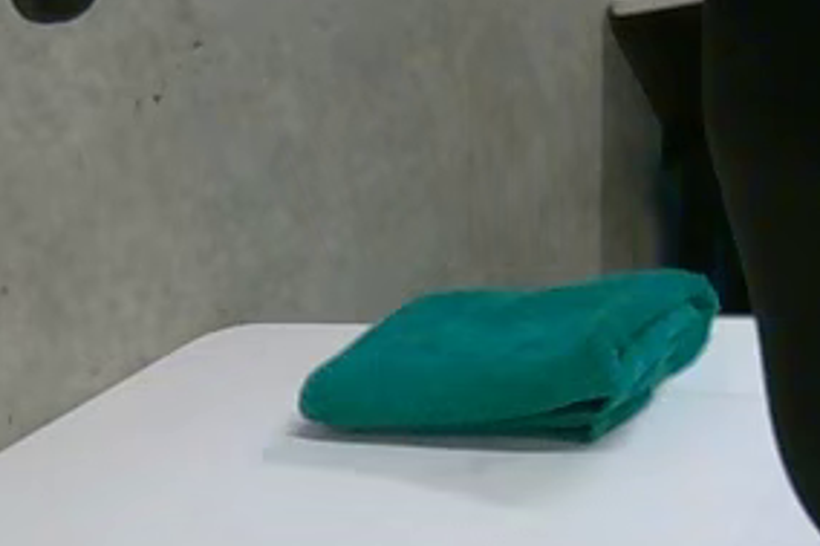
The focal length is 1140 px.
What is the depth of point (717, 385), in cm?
65.4
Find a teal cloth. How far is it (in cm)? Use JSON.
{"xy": [567, 359], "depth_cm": 61.3}
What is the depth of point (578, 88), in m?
1.63
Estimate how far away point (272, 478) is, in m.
0.68
